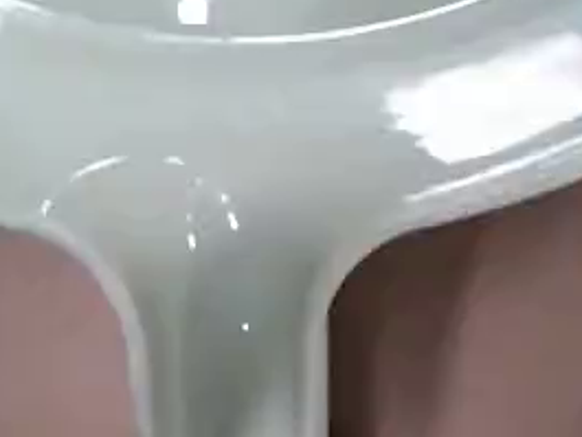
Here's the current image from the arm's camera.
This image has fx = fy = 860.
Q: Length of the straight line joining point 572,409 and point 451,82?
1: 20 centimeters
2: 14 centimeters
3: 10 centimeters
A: 3
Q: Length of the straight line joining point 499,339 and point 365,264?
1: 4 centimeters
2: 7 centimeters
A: 1
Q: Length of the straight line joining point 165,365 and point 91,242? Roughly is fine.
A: 2 centimeters.
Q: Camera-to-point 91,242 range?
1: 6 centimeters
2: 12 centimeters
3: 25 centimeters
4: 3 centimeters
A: 2
